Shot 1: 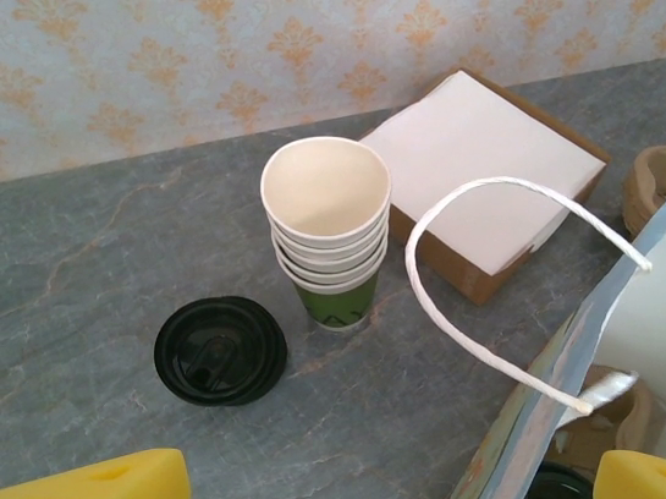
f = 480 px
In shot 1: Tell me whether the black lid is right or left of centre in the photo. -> left
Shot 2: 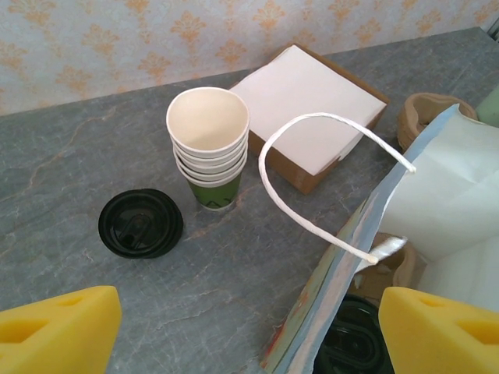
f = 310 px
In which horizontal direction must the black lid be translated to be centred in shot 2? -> right
